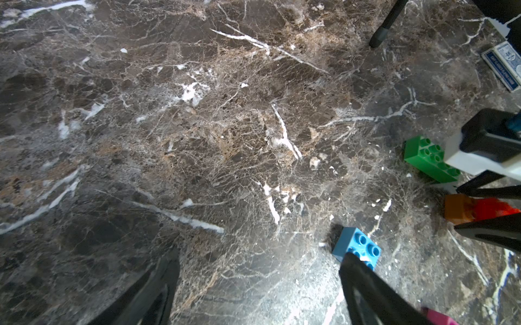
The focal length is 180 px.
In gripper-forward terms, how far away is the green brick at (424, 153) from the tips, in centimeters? approx. 14.4 cm
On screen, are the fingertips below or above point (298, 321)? above
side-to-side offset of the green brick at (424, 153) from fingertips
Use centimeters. 21.2 cm right
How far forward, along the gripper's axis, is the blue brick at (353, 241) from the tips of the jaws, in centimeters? approx. 6.2 cm
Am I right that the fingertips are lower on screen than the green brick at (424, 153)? yes
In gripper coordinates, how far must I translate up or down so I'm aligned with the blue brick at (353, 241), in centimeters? 6.1 cm down
